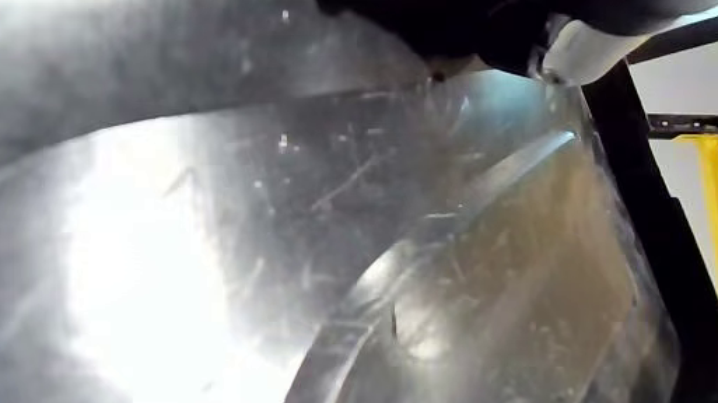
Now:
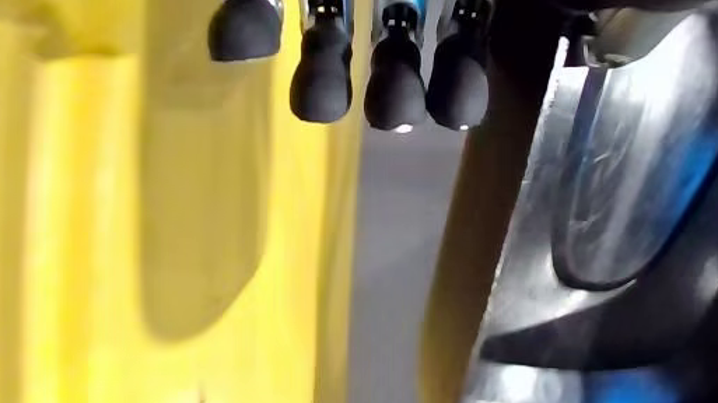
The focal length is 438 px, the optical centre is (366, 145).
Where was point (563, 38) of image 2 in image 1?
moved
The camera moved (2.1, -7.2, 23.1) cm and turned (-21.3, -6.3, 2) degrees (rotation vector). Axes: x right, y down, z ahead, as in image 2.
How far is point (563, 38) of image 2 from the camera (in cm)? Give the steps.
Same point in image 1: it moved, so can't triangulate
Depth by eye: about 11.4 cm
